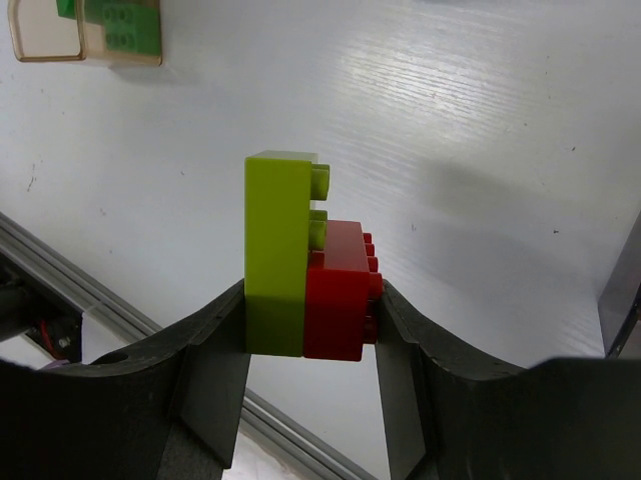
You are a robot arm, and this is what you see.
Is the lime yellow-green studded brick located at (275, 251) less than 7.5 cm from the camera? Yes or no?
no
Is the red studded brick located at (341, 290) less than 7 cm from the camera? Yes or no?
no
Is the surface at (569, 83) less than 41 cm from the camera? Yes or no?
yes
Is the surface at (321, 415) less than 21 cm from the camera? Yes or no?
no
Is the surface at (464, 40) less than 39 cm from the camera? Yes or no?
yes
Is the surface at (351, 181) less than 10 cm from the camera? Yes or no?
no
